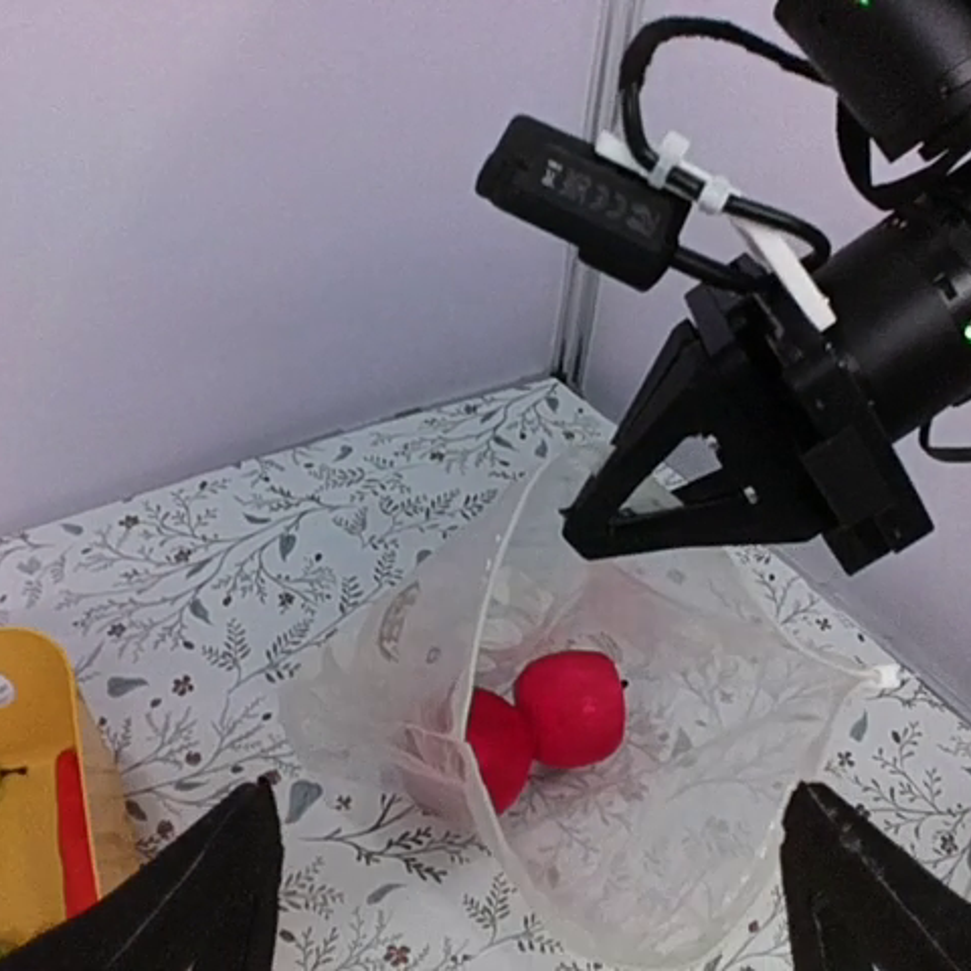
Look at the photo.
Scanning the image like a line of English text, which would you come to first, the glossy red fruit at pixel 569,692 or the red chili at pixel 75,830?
The red chili.

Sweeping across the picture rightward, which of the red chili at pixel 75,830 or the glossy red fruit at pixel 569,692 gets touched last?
The glossy red fruit.

